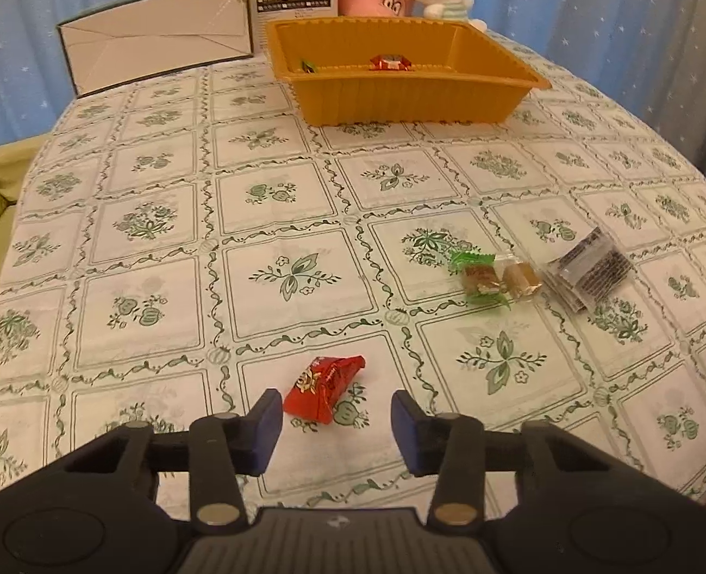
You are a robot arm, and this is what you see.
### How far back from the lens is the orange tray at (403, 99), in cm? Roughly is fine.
35 centimetres

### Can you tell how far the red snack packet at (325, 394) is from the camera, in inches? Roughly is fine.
7 inches

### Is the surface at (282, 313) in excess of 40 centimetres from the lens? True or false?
false

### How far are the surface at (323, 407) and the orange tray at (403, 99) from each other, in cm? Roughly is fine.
29 centimetres

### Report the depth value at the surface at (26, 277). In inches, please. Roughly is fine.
9 inches

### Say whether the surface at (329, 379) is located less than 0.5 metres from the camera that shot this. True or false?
true

